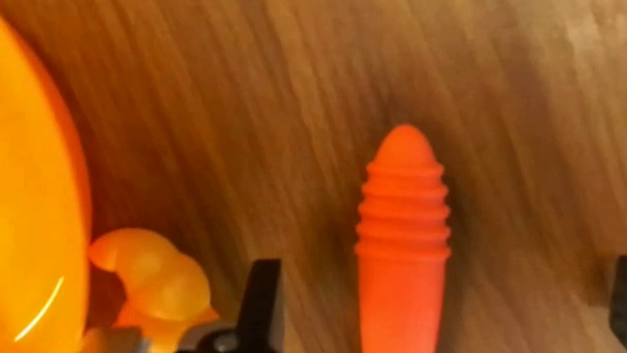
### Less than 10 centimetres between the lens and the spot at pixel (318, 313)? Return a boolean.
False

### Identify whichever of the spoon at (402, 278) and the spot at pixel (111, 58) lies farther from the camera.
The spot at pixel (111, 58)

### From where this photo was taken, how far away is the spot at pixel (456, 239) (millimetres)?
170 millimetres

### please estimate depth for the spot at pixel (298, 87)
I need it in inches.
6.6 inches

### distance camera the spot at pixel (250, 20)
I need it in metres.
0.167 metres

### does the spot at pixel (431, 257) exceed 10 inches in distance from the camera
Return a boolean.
False

